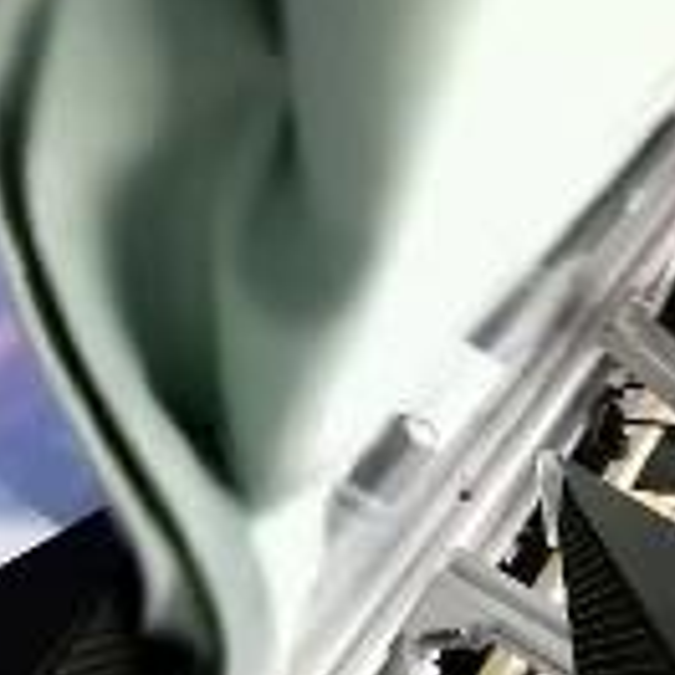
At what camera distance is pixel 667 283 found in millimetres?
731

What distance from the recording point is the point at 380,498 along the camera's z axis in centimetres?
45.3

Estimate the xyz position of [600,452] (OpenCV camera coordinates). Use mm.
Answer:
(171, 75, 797)

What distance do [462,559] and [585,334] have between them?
150 mm

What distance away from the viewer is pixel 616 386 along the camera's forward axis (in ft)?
2.41

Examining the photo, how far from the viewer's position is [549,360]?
57.2 cm

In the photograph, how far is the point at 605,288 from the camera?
1.981 ft

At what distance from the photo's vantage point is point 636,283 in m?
0.62

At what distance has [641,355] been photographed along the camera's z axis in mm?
589

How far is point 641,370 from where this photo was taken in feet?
1.94

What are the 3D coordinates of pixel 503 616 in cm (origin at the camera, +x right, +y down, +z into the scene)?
(6.5, 11.0, 48.3)

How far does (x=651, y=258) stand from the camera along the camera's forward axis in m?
0.64

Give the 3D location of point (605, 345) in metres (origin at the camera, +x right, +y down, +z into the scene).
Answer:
(0.132, 0.004, 0.601)

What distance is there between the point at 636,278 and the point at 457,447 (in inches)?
6.58
